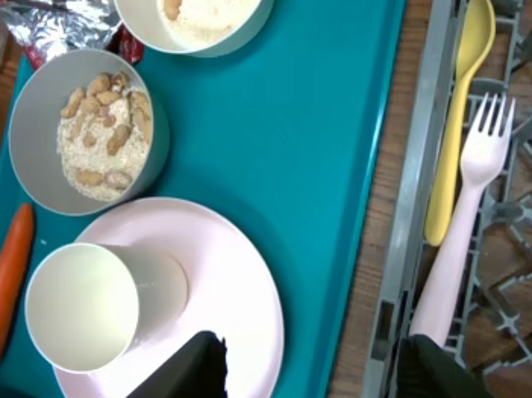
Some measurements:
If this photo were flipped left to right, which half would the foil wrapper appear in, right or left?
A. left
B. right
Answer:
B
Is the scrap-filled bowl at <117, 112> less or more of a hazard to an arm working on the right side of the view than to one on the left?
A. less
B. more
Answer:
A
